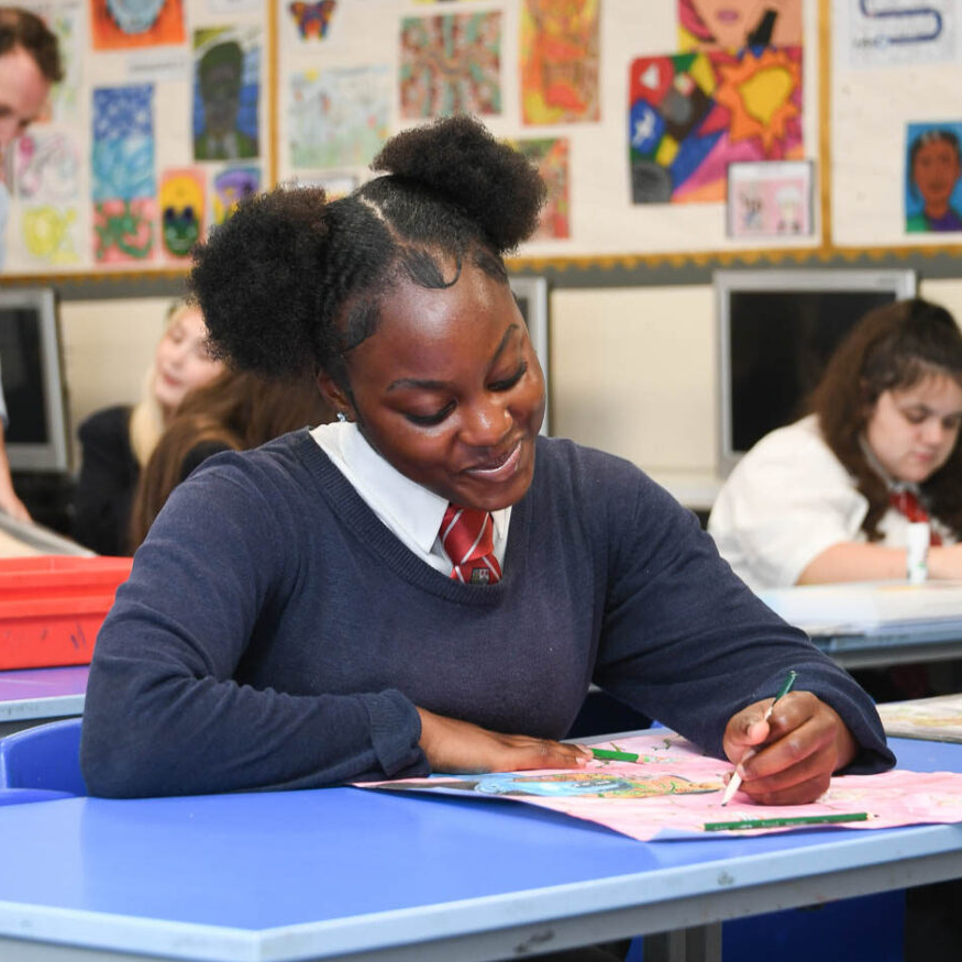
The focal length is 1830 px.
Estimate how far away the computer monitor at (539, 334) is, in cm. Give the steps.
Edge pixels: (516, 276), (549, 434)
Actual size ≈ 36.1 cm
Size in the image = √((549 − 516)² + (434 − 276)²) = 161 px
Depth = focal length × actual size ÷ size in the image = 1830 × 36.1 ÷ 161 = 410.3 cm
